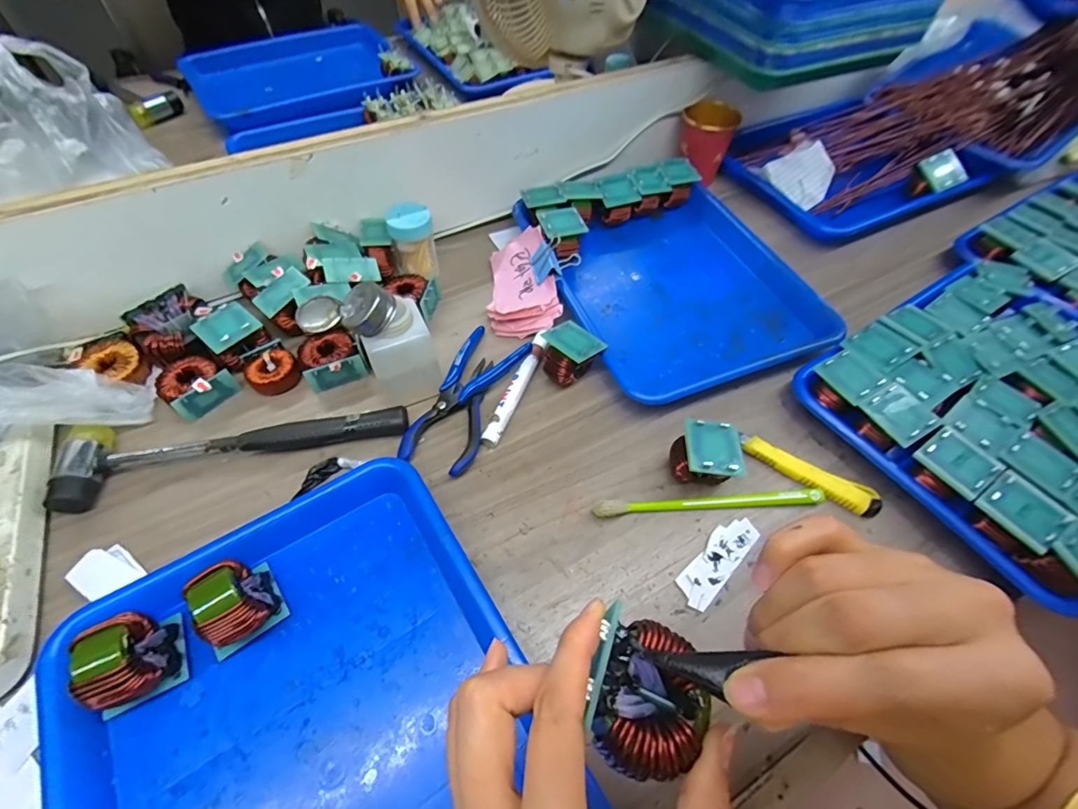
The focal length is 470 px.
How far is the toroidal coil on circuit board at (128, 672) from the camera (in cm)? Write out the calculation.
Edges: (68, 667), (189, 667)
True size across the line of sight ≈ 7.3 cm
Apparent size = 189 − 68 = 121 px
Distance from the camera = focal length × true size ÷ apparent size = 470 × 7.3 ÷ 121 = 28.4 cm
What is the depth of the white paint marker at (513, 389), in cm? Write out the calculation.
Edges: (547, 329), (484, 445)
True size across the line of sight ≈ 12.2 cm
Apparent size = √((547 − 484)² + (445 − 329)²) = 132 px
Distance from the camera = focal length × true size ÷ apparent size = 470 × 12.2 ÷ 132 = 43.4 cm
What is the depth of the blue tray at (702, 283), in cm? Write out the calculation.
Edges: (561, 268), (845, 332)
True size across the line of sight ≈ 31.6 cm
Apparent size = √((845 − 561)² + (332 − 268)²) = 291 px
Distance from the camera = focal length × true size ÷ apparent size = 470 × 31.6 ÷ 291 = 51.0 cm
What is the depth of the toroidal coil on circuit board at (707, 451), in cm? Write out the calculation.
Edges: (669, 454), (743, 454)
True size across the line of sight ≈ 6.0 cm
Apparent size = 743 − 669 = 74 px
Distance from the camera = focal length × true size ÷ apparent size = 470 × 6.0 ÷ 74 = 38.1 cm
